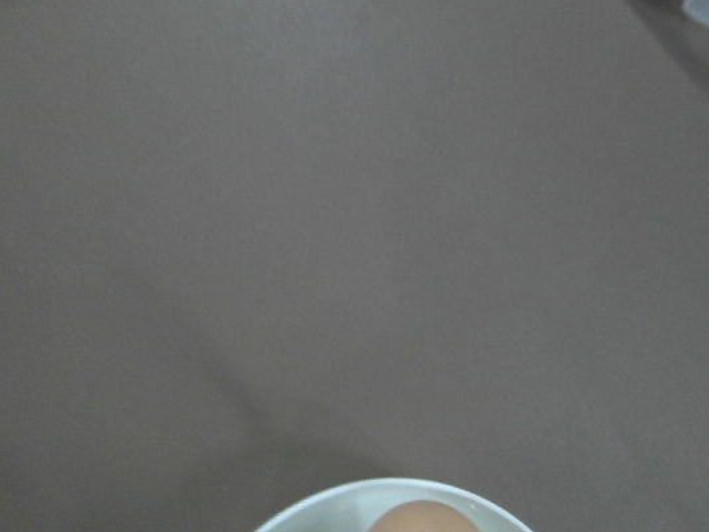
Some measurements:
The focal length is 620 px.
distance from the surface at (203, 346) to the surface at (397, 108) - 0.11 metres
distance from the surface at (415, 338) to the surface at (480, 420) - 0.04 metres
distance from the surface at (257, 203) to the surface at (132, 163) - 0.04 metres
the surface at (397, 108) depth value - 0.22 metres
